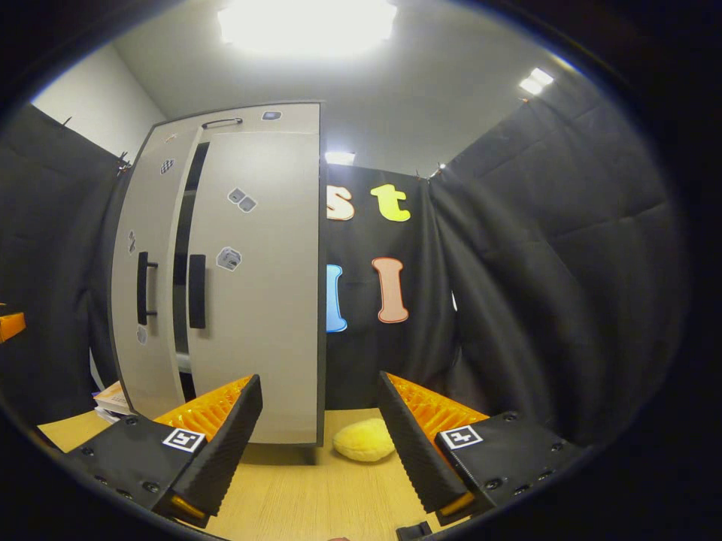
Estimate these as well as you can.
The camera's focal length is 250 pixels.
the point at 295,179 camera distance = 16.4 inches
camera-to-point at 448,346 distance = 40.7 inches
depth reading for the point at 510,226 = 32.1 inches
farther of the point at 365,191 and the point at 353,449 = the point at 365,191
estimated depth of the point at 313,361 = 15.8 inches
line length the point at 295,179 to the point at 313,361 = 15.3 inches
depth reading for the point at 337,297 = 36.2 inches
